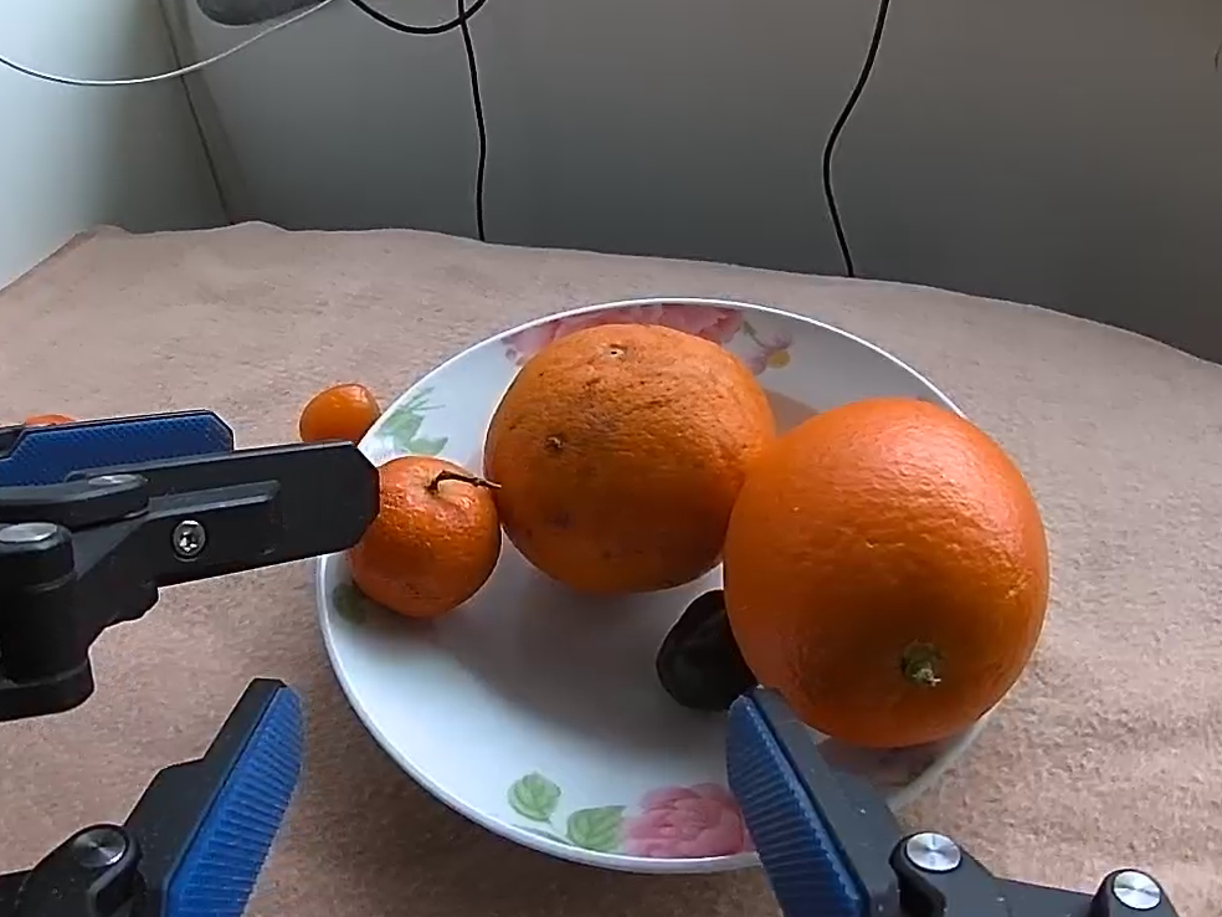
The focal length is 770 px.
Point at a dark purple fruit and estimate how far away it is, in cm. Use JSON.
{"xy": [699, 666], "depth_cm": 15.9}
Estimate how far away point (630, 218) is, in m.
0.46
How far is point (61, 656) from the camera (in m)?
0.07
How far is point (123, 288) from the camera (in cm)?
38.9
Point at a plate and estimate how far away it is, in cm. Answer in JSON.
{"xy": [527, 705], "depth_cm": 17.0}
